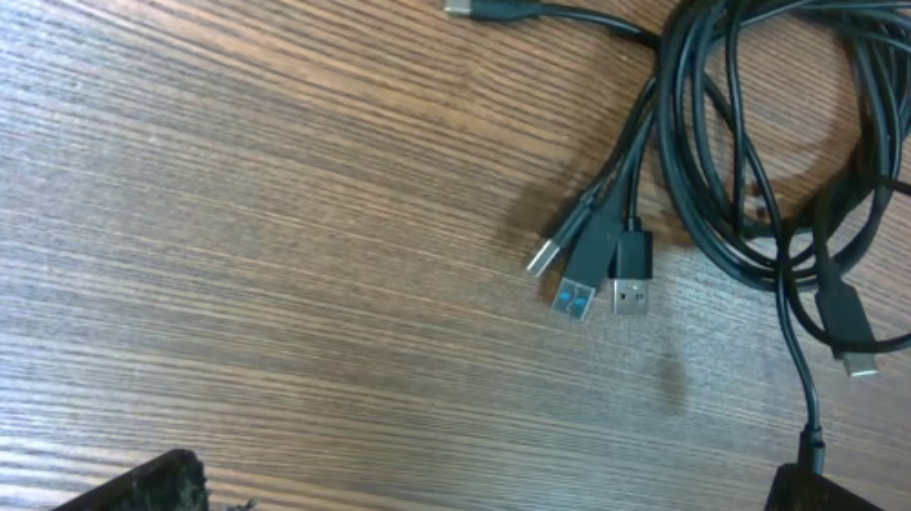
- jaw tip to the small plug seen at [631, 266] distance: 12.4 centimetres.
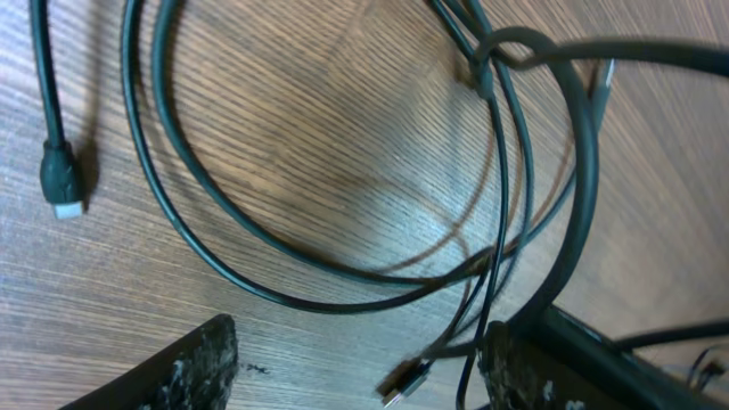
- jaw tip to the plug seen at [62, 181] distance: 10.2 centimetres.
